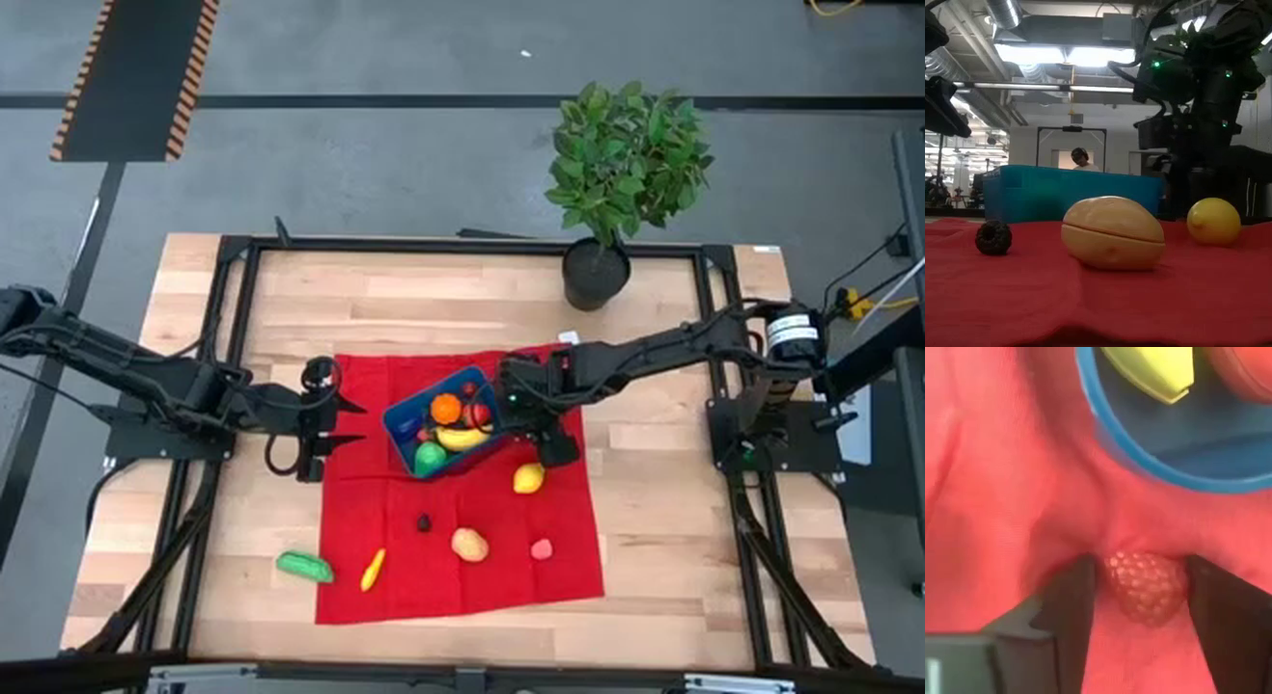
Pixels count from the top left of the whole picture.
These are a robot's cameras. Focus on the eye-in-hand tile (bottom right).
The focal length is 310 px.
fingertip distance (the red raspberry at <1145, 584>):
0.4 inches
